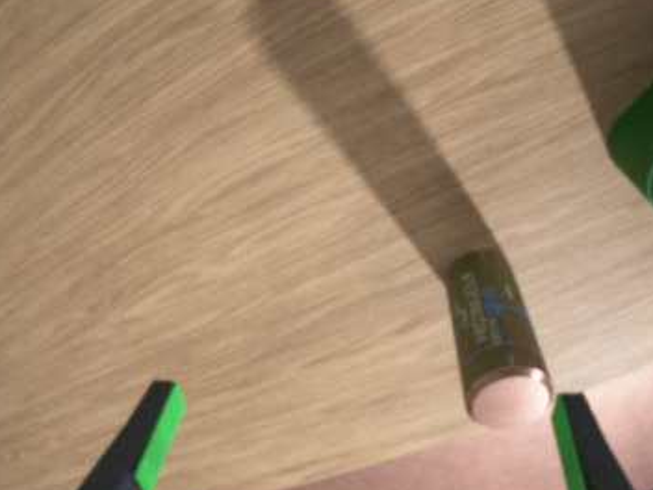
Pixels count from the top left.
3D dist pixel <633, 167> to the can at <496, 344> ... 141 mm.
measured depth of the can at <496, 344> ... 296 mm.
pixel <310, 39> camera depth ... 325 mm.
nearest to cam (pixel <84, 268>|pixel <518, 52>) ... Pixel <518, 52>.
distance camera to pixel <39, 43> ... 336 mm.
pixel <294, 77> depth from viewpoint ... 338 mm.
